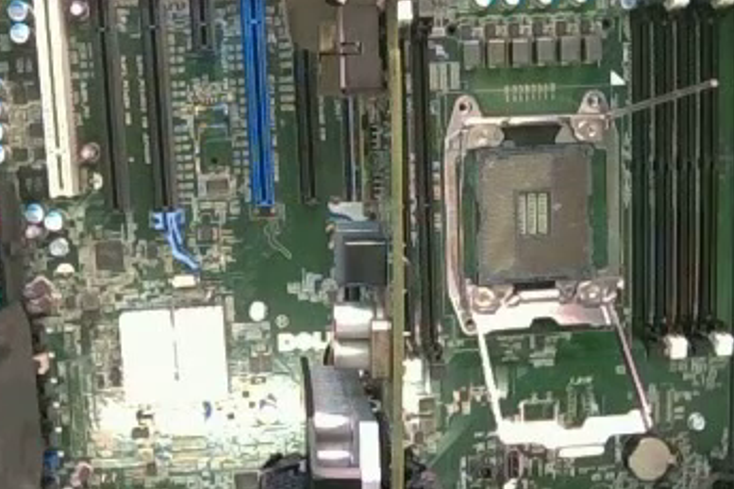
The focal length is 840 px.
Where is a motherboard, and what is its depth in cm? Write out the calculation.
Position in the image: (173, 145)
Opposite edges: (26, 235), (733, 151)
Size in the image = sqrt((733 - 26)**2 + (235 - 151)**2) = 712 px
Real size ~ 30.5 cm
Distance = focal length * real size / size in the image = 840 * 30.5 / 712 = 36.0 cm
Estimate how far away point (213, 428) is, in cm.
36.8
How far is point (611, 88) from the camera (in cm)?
35.8
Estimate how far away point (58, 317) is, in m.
0.359
